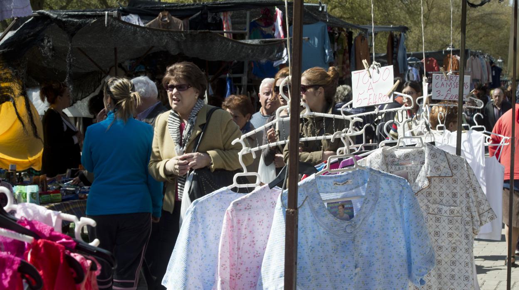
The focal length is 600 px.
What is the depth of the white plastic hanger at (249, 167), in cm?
302.3
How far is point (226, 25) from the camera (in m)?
8.70
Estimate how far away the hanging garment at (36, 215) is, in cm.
226.6
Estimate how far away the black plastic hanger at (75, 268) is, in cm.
197.8
